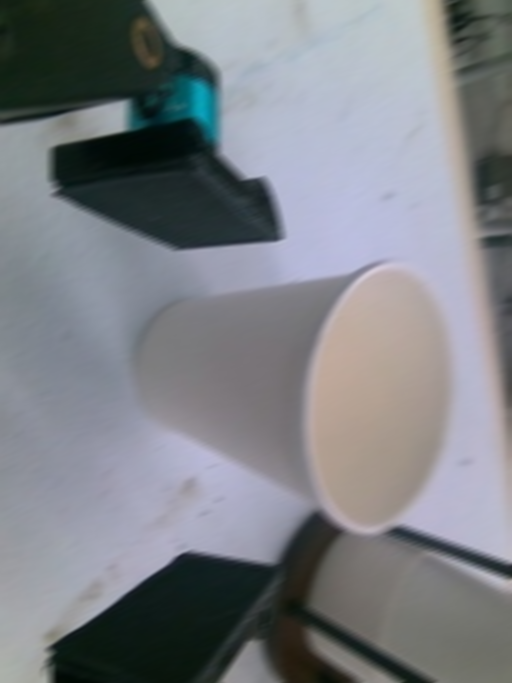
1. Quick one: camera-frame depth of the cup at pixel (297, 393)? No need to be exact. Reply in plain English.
4 in from the camera.
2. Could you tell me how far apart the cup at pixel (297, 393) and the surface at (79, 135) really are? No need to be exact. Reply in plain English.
roughly 4 in
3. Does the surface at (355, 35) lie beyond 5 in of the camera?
yes
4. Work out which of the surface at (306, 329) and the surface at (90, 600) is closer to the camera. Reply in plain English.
The surface at (306, 329) is closer to the camera.
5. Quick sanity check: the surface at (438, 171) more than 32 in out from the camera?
no
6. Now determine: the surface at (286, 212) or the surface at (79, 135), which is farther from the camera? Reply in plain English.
The surface at (286, 212) is the more distant one.
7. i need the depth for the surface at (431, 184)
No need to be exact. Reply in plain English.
That's 13 in.
